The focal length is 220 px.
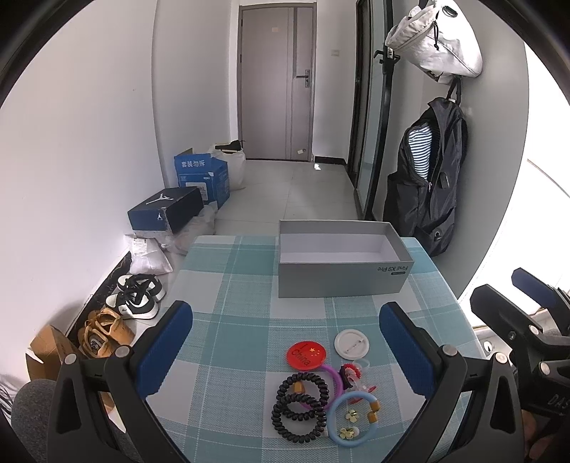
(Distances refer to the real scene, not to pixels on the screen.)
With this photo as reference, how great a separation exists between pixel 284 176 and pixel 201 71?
1239 mm

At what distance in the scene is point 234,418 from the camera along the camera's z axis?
0.525ft

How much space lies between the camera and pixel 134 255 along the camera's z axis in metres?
0.861

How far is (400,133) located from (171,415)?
1.121 meters

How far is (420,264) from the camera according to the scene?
1.120ft

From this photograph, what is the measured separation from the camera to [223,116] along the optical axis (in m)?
1.932

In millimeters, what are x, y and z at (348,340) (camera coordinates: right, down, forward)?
(75, 116, 236)

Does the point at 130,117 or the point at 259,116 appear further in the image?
the point at 259,116

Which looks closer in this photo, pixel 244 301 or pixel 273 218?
pixel 244 301

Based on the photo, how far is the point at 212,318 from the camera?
10.12 inches

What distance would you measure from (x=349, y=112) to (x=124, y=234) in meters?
2.321

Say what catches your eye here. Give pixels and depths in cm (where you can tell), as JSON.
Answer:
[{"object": "open grey box", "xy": [342, 281], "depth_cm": 27.4}, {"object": "pink hair clip", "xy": [353, 372], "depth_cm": 18.9}, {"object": "teal checked tablecloth", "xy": [242, 321], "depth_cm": 25.9}, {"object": "blue bangle", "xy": [353, 419]}, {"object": "dark shoebox", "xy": [164, 212], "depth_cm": 84.6}, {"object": "red badge", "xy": [305, 353], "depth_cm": 21.7}]

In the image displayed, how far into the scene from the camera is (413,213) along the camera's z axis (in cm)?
49.6

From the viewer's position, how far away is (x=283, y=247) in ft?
1.170

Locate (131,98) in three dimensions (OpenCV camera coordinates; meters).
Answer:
(-0.759, -0.716, 0.707)

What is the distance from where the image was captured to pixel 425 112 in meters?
0.451

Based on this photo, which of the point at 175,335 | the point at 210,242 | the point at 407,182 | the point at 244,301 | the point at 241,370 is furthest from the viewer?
the point at 407,182

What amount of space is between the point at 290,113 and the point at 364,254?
2.283 meters
